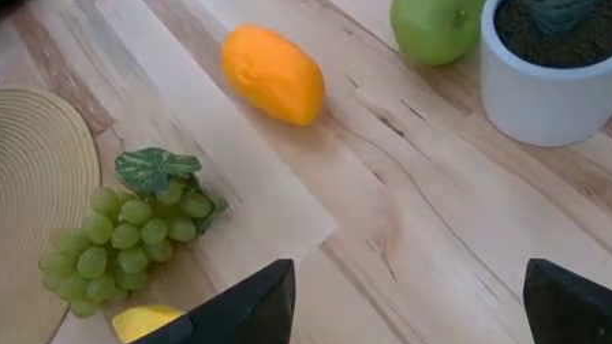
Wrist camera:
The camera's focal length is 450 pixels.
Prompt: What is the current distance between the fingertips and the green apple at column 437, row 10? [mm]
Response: 250 millimeters.

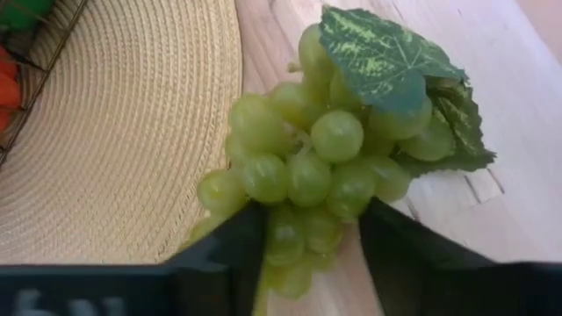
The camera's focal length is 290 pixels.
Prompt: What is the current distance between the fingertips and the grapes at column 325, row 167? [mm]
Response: 21 millimeters.

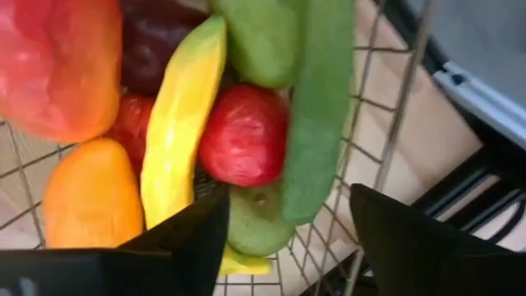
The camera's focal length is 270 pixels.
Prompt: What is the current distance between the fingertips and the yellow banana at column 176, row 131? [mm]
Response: 83 millimeters.

